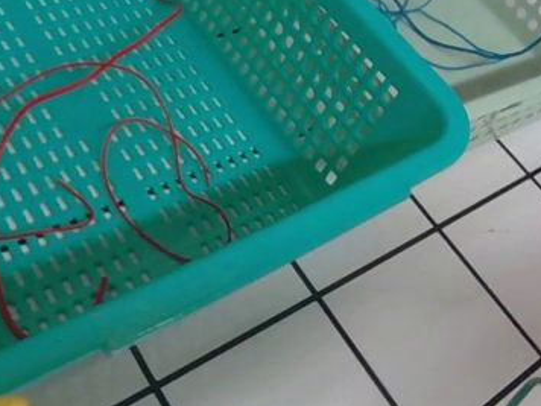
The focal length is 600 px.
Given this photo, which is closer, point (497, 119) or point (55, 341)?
point (55, 341)

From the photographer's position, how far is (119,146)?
0.356 metres

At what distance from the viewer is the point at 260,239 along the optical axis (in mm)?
223

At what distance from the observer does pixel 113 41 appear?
40.2 cm

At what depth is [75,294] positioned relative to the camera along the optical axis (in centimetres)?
30.2

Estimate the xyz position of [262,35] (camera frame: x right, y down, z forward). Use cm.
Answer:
(-0.5, -10.3, 37.2)

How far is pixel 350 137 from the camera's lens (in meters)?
0.336

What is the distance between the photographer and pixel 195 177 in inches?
14.04

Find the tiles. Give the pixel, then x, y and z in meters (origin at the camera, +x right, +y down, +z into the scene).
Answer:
(427, 310), at (0.091, 0.063, 0.344)

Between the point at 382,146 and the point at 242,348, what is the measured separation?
5.06 inches

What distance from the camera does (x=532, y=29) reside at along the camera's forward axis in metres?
0.492

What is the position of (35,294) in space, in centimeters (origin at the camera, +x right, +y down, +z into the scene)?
(-11.4, 4.4, 29.7)

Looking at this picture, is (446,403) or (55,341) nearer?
(55,341)

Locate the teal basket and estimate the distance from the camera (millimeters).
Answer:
(321, 98), 346 millimeters

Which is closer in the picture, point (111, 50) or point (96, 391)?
point (96, 391)

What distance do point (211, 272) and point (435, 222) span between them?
213 mm

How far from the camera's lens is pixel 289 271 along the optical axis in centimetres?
33.8

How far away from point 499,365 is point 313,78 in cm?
19.5

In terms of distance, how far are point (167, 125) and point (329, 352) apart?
167 millimetres
